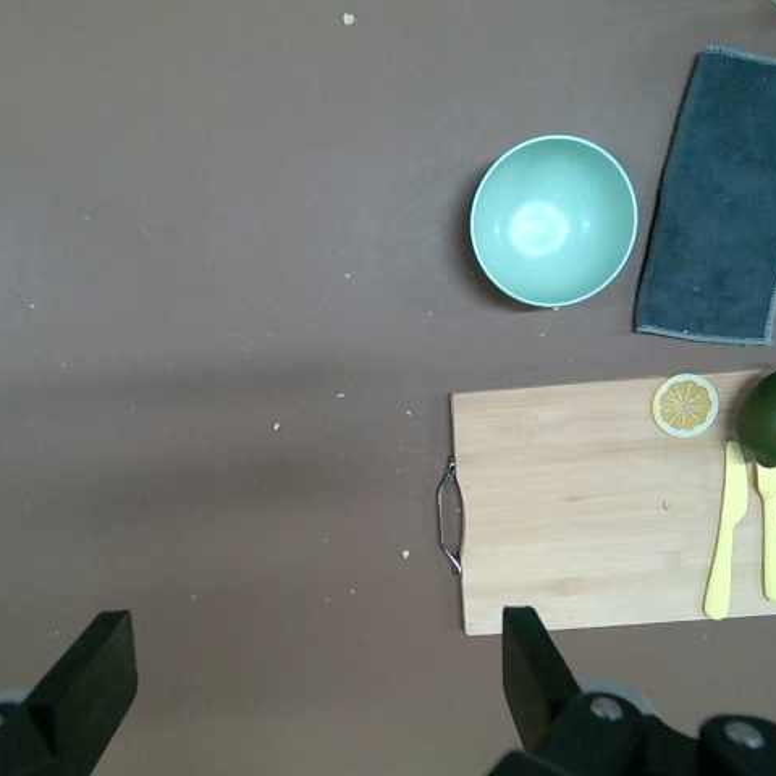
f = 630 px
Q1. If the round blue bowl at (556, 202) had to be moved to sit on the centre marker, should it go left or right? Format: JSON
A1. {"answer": "left"}

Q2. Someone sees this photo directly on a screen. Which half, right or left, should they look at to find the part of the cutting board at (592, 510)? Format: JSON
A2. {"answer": "right"}

